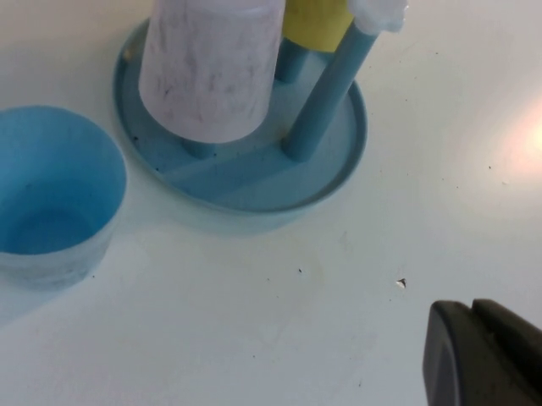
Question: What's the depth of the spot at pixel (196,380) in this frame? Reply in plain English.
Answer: Seen from the camera, the spot at pixel (196,380) lies at a depth of 31.0 centimeters.

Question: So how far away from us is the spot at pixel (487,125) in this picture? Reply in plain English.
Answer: In camera coordinates, the spot at pixel (487,125) has a depth of 45.0 centimeters.

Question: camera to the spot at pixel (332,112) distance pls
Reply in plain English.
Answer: From the viewpoint of this photo, the spot at pixel (332,112) is 35.2 centimeters away.

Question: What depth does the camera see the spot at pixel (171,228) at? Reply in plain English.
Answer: In camera coordinates, the spot at pixel (171,228) has a depth of 35.3 centimeters.

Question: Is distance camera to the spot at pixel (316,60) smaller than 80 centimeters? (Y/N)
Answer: Y

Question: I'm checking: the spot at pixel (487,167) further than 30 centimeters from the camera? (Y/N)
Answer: Y

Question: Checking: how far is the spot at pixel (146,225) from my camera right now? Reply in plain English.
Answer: From the lens, the spot at pixel (146,225) is about 35.1 centimeters away.

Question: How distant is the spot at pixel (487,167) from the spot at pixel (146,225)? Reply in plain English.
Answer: Measured point to point, the spot at pixel (146,225) and the spot at pixel (487,167) are 28.0 centimeters apart.

